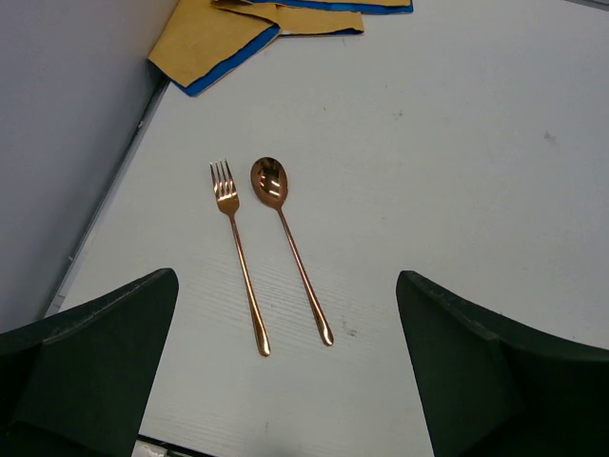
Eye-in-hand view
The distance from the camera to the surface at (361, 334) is 0.366 m.
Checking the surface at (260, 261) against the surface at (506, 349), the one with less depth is the surface at (506, 349).
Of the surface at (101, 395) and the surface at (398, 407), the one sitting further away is the surface at (398, 407).
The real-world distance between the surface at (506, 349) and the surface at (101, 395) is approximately 0.096 m.
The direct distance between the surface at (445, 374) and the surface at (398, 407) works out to 0.279 m.
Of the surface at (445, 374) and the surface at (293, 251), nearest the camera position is the surface at (445, 374).
